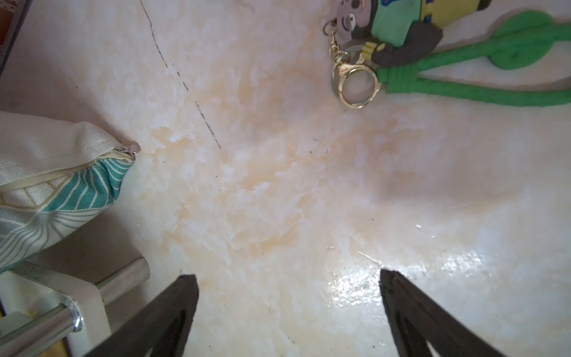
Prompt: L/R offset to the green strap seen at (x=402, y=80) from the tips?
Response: Right 61mm.

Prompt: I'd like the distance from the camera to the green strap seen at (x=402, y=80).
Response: 108mm.

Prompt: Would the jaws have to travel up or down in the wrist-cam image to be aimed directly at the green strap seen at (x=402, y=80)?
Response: Up.

